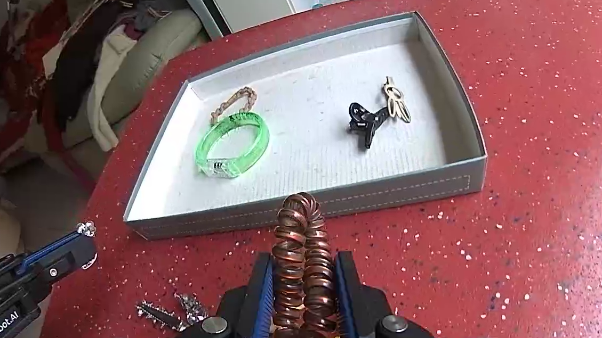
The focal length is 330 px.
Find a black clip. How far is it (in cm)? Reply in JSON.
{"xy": [364, 121], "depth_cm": 24.7}
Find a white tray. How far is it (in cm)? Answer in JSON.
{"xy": [305, 82], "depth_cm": 33.7}
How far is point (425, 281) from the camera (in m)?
0.178
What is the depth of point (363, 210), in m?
0.219
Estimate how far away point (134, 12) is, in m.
1.027
